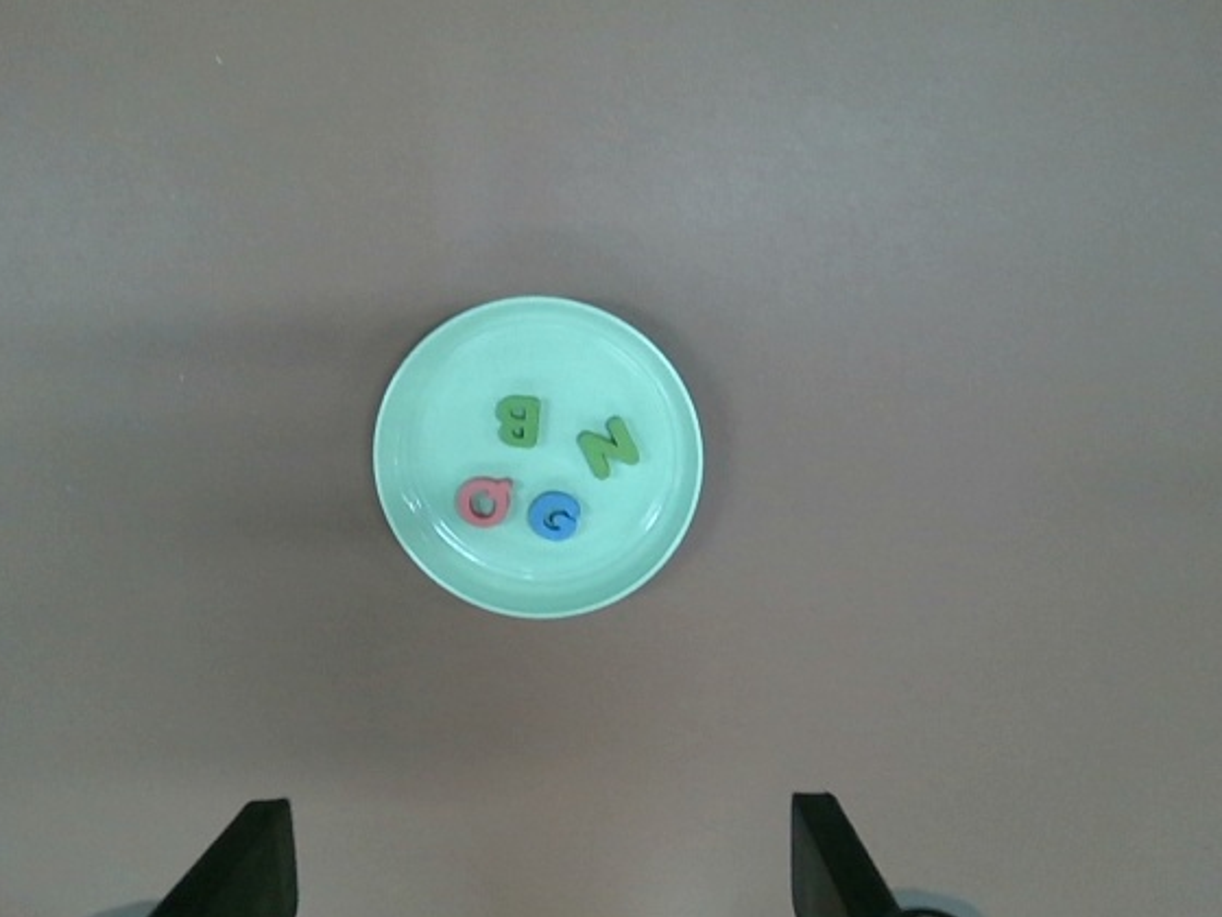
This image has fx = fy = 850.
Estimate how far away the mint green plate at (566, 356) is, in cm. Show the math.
Real size ≈ 19.7 cm
Opposite edges: (374, 457), (701, 457)
Apparent size = 701 - 374 = 327 px
Depth = focal length × real size / apparent size = 850 × 19.7 / 327 = 51.2 cm
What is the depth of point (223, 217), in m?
0.497
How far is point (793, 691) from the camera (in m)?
0.576
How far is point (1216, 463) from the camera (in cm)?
52.6
